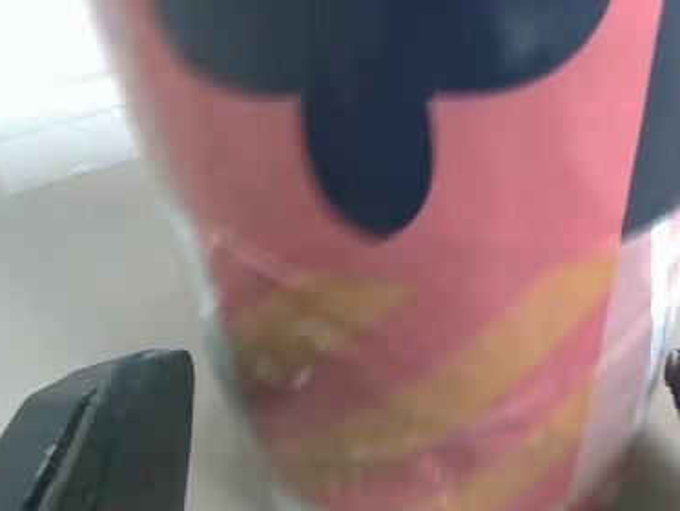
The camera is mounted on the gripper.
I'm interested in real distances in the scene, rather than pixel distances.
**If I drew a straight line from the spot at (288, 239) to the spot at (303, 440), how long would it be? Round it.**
3 centimeters

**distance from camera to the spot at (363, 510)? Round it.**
9 centimeters

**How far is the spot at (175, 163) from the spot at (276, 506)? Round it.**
5 centimeters

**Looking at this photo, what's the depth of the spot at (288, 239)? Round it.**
6 centimeters

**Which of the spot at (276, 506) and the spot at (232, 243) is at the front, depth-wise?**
The spot at (232, 243)

